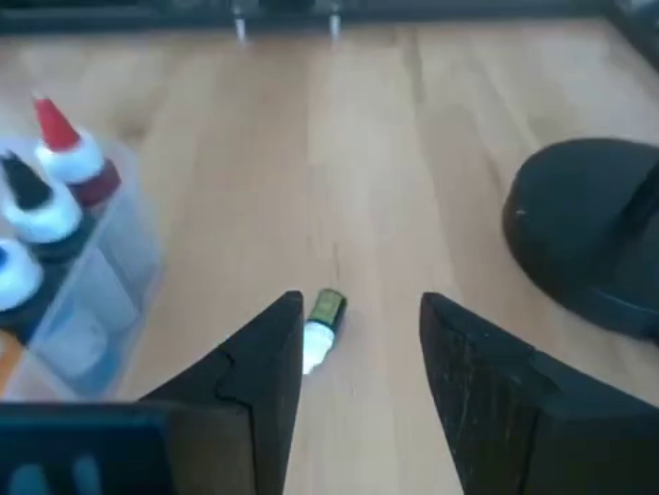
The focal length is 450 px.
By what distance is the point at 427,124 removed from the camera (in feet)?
1.274

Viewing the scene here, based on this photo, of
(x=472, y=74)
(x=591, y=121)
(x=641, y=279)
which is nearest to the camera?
(x=641, y=279)

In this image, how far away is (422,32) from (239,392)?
524 mm

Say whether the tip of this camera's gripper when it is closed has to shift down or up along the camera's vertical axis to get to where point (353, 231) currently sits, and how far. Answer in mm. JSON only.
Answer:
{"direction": "up", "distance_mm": 30}

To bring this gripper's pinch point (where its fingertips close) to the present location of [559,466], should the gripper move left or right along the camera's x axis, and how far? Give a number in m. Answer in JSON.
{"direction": "right", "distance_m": 0.019}

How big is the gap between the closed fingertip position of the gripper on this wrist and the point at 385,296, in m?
0.169

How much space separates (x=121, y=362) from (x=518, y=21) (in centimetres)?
53.5

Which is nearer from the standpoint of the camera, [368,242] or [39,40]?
[368,242]

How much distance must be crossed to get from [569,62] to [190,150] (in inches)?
15.08

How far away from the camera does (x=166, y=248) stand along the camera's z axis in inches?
11.97

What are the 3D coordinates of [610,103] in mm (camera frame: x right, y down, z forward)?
(254, -130, 404)

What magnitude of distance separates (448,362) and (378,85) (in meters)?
0.386

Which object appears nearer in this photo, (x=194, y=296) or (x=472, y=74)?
(x=194, y=296)

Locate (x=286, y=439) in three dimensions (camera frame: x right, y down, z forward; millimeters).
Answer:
(-9, 38, 87)

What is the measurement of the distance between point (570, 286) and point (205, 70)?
1.283ft

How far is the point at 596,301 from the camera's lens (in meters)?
0.249

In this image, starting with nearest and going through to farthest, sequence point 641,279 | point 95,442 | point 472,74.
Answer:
1. point 95,442
2. point 641,279
3. point 472,74

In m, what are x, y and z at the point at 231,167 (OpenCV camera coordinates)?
(-0.079, -0.065, 0.357)

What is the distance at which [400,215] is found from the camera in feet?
1.048

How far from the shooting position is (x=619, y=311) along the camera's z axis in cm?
24.4

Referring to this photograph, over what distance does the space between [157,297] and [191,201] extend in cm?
8.6

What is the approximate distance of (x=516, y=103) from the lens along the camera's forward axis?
40.5 cm

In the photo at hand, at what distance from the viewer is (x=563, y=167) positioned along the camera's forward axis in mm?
307

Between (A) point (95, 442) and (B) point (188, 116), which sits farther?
(B) point (188, 116)

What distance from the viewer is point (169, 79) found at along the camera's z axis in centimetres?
44.8

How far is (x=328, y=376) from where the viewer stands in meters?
0.242

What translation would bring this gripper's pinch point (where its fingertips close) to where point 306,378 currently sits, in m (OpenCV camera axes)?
(-0.021, 0.052, 0.133)
